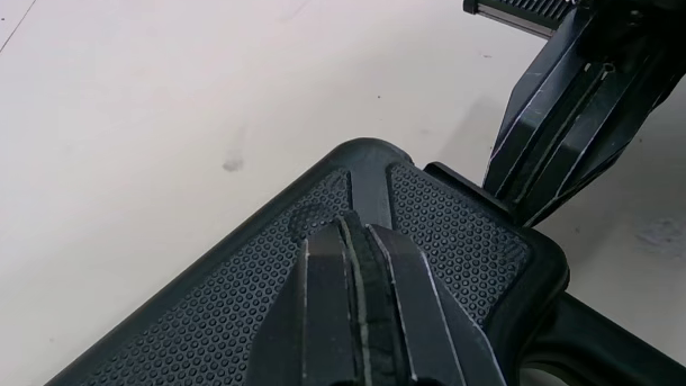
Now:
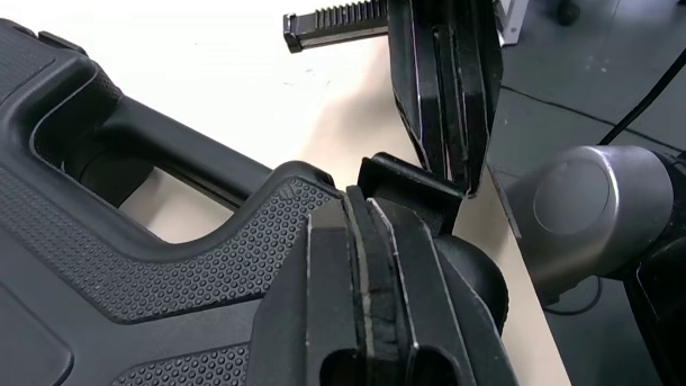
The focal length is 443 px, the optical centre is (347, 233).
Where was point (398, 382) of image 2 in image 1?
on the gripper
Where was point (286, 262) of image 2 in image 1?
on the gripper
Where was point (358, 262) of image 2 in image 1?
on the gripper
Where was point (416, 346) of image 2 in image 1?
on the gripper
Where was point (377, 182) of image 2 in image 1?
moved
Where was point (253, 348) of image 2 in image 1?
on the gripper
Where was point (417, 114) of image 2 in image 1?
moved
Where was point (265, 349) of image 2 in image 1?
on the gripper
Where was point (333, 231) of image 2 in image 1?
on the gripper
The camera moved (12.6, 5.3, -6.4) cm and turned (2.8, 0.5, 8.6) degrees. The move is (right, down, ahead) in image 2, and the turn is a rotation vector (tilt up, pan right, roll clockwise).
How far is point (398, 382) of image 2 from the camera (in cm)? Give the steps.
Match in image 1: it moves with the camera, so can't triangulate
Estimated depth: about 5.9 cm
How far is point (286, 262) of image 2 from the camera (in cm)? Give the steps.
Match in image 1: it moves with the camera, so can't triangulate
Estimated depth: about 7.1 cm
